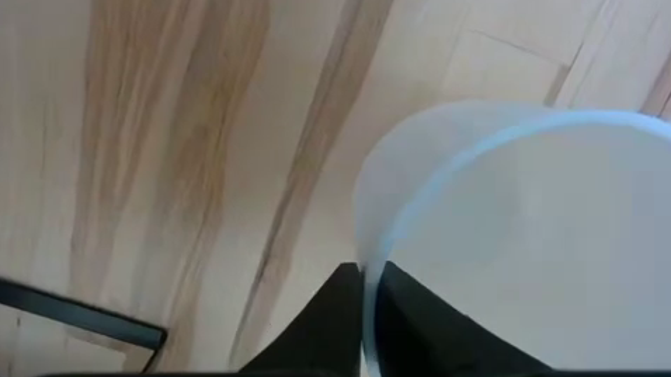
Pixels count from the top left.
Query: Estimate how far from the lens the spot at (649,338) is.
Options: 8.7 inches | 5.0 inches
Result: 5.0 inches
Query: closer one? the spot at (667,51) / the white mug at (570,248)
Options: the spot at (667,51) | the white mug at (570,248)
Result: the white mug at (570,248)
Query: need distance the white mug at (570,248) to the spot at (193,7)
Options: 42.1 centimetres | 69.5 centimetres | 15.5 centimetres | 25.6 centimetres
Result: 15.5 centimetres
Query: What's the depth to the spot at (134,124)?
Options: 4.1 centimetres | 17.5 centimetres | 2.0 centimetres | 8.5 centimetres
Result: 17.5 centimetres
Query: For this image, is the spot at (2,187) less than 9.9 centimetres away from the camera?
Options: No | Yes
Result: No
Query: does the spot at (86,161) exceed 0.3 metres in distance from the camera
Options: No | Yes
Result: No
